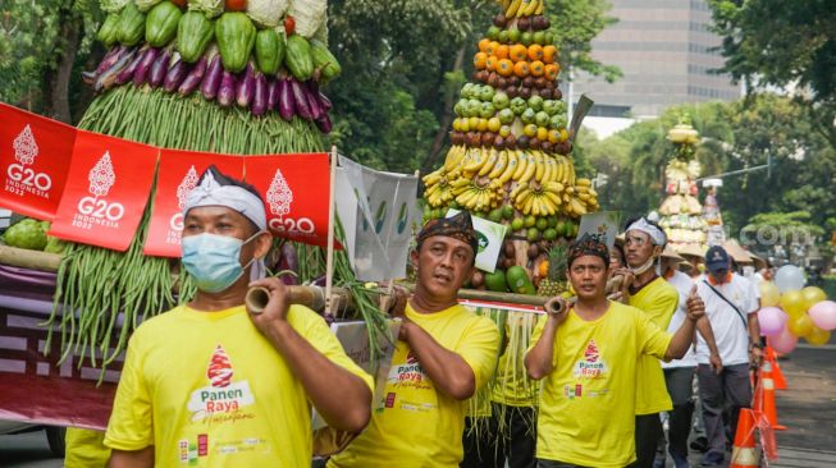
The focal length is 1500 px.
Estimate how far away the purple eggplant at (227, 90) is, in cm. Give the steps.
Endpoints: (231, 74), (223, 106)
Real span ≈ 12.8 cm
Span in the image = √((231 − 223)² + (106 − 74)²) = 33 px
Distance = focal length × real span ÷ span in the image = 1500 × 12.8 ÷ 33 = 581.8 cm
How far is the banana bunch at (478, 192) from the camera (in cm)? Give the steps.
Endpoints: (455, 194), (503, 194)
Real span ≈ 34.0 cm
Span in the image = 503 − 455 = 48 px
Distance = focal length × real span ÷ span in the image = 1500 × 34.0 ÷ 48 = 1062.5 cm
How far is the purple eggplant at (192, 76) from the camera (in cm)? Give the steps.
Endpoints: (207, 59), (181, 96)
Real span ≈ 17.3 cm
Span in the image = √((207 − 181)² + (96 − 59)²) = 45 px
Distance = focal length × real span ÷ span in the image = 1500 × 17.3 ÷ 45 = 576.7 cm
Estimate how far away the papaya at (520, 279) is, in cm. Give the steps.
Endpoints: (505, 280), (532, 280)
Real span ≈ 17.6 cm
Span in the image = 532 − 505 = 27 px
Distance = focal length × real span ÷ span in the image = 1500 × 17.6 ÷ 27 = 977.8 cm
